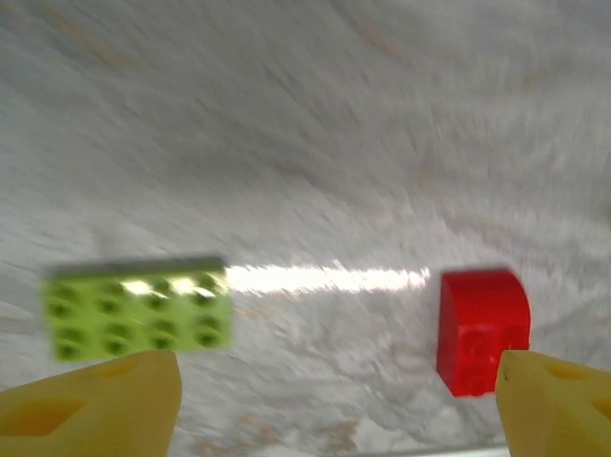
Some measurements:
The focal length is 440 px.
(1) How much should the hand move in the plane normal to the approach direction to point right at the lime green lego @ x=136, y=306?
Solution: 72 millimeters left, 28 millimeters down.
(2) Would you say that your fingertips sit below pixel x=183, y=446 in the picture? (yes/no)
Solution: No.
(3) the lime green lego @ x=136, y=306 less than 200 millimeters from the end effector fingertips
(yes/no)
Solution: Yes.
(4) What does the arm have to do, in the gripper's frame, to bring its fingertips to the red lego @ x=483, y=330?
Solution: 58 millimeters right, 48 millimeters down, 69 millimeters forward.
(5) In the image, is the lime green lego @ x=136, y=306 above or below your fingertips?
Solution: Above.
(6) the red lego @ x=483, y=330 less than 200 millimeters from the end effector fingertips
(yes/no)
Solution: Yes.
